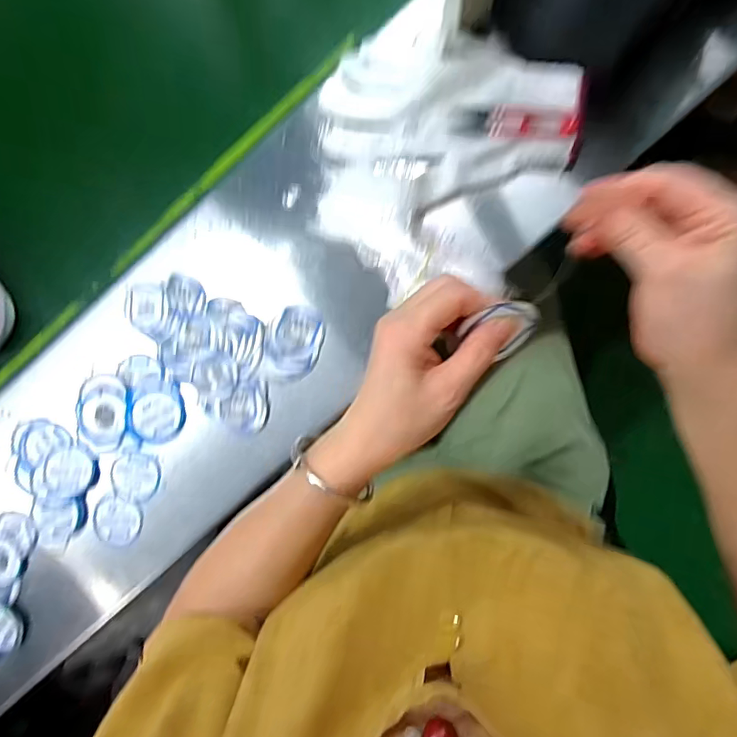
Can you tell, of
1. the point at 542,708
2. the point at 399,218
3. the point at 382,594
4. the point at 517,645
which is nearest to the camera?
the point at 542,708

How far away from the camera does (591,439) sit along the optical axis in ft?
1.854

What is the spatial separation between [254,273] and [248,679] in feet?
1.066

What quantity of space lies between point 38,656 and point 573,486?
0.546 meters

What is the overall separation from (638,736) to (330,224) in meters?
0.397

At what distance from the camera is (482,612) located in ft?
0.961

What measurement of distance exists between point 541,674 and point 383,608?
0.091 metres

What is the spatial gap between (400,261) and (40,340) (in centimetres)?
36.8

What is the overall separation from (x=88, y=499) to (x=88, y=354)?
0.449 ft

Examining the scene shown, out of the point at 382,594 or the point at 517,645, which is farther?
the point at 382,594

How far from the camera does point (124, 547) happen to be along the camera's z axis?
1.542 ft

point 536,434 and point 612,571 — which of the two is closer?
point 612,571

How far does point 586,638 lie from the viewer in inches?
10.31

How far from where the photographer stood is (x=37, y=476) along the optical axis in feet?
1.550

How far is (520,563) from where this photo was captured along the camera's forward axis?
30.6cm

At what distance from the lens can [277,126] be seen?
1.554ft

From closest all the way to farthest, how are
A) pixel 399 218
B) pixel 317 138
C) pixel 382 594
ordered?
pixel 382 594
pixel 399 218
pixel 317 138

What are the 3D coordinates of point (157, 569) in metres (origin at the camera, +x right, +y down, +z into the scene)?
(-0.198, 0.189, 0.472)

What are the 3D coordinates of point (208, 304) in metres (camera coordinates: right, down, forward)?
(-0.150, -0.059, 0.468)

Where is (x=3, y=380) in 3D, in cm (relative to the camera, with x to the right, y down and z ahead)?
(-36.5, 1.2, 50.2)

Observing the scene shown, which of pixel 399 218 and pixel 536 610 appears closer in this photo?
pixel 536 610

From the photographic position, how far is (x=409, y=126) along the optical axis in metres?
0.436

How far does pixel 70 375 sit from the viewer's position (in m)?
0.481
